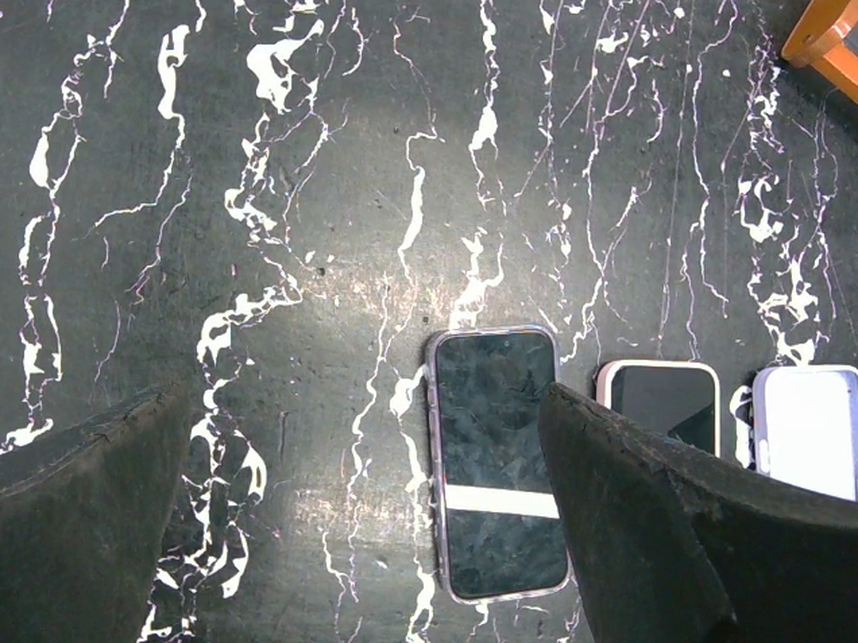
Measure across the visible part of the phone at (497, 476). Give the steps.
Physical size ≈ 14.8 cm
Opposite edges: (488, 329), (506, 597)
Size in pixels = √((506 − 488)² + (597 − 329)²) = 269 px
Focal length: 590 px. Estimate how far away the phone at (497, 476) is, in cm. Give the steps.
Distance = focal length × physical size ÷ size in pixels = 590 × 14.8 ÷ 269 = 32.5 cm
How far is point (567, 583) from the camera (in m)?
0.334
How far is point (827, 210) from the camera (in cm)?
37.5
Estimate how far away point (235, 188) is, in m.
0.314
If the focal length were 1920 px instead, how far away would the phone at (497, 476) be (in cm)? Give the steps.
Distance = focal length × physical size ÷ size in pixels = 1920 × 14.8 ÷ 269 = 105.6 cm
